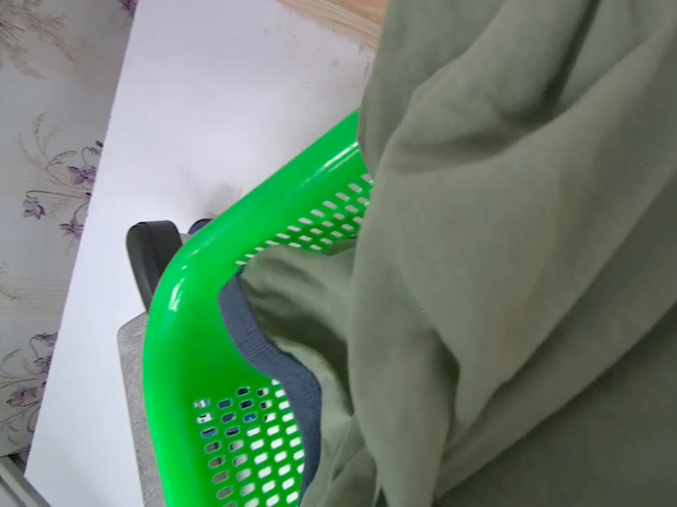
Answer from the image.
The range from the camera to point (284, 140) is 319 millimetres.
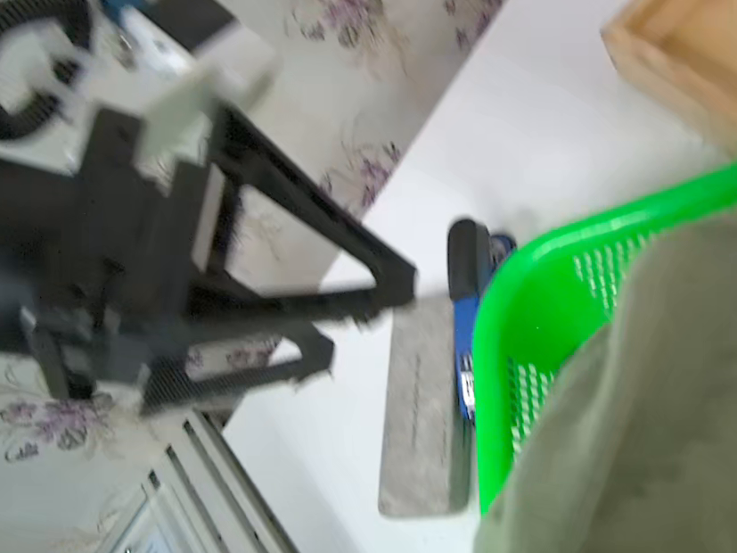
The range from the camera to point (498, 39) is 602 millimetres.
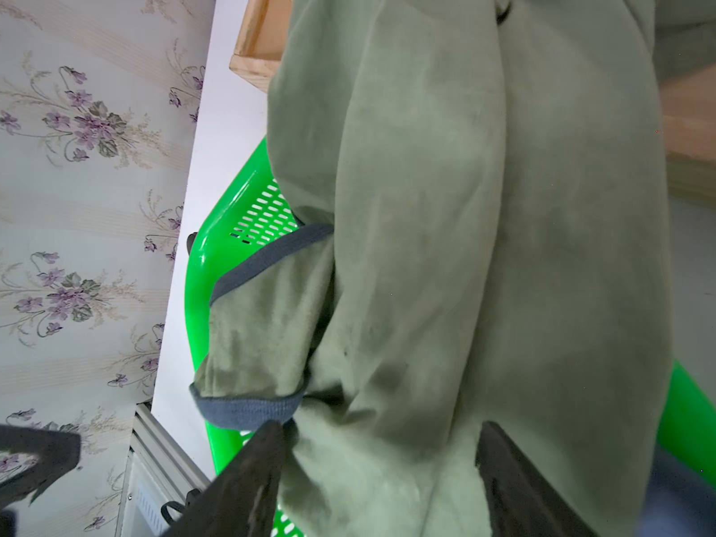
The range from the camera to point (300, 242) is 165 millimetres.
